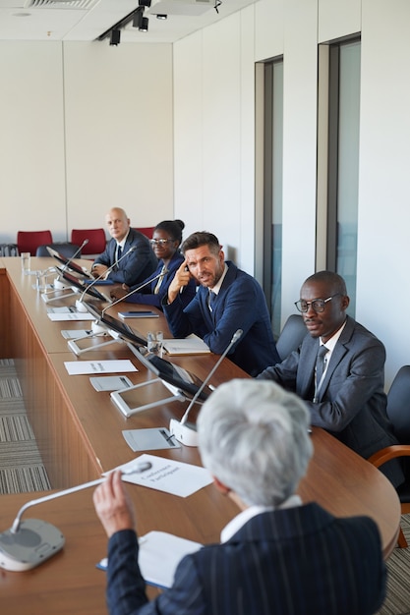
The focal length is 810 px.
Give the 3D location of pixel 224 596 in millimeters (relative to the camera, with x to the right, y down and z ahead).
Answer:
(32, 468, 1310)

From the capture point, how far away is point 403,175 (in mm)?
5309

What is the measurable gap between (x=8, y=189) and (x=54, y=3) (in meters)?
3.24

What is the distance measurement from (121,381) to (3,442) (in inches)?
71.3

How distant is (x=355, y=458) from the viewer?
2549mm

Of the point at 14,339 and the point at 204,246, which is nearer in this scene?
the point at 204,246

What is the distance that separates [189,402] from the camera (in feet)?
10.1

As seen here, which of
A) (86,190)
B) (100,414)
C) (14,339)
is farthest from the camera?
(86,190)

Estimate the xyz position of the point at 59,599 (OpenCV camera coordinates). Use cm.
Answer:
(-31, 63, 173)

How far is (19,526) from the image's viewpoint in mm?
1951

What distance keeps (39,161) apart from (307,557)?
9.32m

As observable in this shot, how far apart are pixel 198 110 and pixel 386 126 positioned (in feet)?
14.4

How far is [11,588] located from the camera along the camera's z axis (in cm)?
177

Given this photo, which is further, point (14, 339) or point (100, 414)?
point (14, 339)

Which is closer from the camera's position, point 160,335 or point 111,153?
point 160,335

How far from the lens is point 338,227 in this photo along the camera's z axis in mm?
6547

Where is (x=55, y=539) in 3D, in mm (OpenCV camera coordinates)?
(-360, 560, 1950)

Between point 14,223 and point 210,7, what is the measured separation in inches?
182

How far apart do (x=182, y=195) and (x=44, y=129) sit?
189 centimetres

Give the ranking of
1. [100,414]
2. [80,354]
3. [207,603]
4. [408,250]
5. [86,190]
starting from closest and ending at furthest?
[207,603]
[100,414]
[80,354]
[408,250]
[86,190]

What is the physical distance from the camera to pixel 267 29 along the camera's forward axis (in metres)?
7.33

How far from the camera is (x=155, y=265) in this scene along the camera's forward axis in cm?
648

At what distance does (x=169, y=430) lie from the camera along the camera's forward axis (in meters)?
2.78
